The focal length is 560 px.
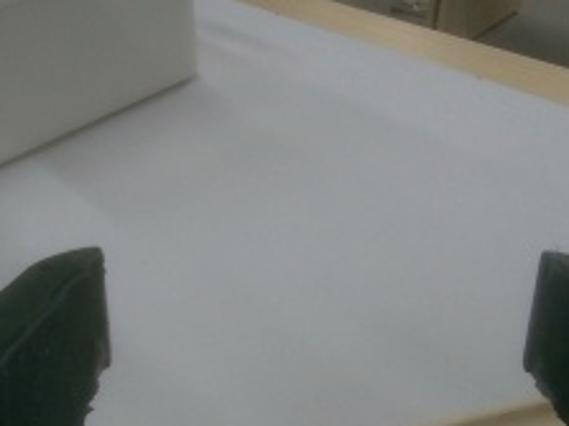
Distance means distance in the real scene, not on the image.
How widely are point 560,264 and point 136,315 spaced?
0.655ft

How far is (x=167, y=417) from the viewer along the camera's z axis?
0.688 ft

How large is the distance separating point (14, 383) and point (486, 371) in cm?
19.7

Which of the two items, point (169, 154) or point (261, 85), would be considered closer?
point (169, 154)

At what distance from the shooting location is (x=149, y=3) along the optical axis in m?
0.357

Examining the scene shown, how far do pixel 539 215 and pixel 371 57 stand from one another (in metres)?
0.197

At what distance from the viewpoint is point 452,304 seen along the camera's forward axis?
247 millimetres

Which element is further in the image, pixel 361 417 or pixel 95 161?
pixel 95 161

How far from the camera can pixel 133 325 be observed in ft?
0.801

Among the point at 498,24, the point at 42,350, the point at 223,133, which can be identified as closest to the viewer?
the point at 42,350

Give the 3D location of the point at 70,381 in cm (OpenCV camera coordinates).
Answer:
(-3.1, 2.4, 7.8)

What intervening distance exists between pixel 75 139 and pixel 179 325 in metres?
0.176

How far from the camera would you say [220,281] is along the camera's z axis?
263 mm

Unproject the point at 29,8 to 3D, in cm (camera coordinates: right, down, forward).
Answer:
(-14.1, -11.3, 30.6)

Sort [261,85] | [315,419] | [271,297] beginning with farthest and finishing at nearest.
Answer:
[261,85], [271,297], [315,419]

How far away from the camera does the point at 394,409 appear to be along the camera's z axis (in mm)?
209

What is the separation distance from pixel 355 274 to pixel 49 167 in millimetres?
201

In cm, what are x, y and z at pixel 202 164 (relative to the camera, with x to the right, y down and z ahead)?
(-4.9, -2.9, 33.4)

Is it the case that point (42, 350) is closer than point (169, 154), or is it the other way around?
point (42, 350)

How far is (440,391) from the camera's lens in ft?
0.703

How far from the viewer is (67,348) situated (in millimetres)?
78

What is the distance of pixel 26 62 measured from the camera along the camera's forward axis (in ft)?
1.043

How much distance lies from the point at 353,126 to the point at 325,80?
0.212 feet
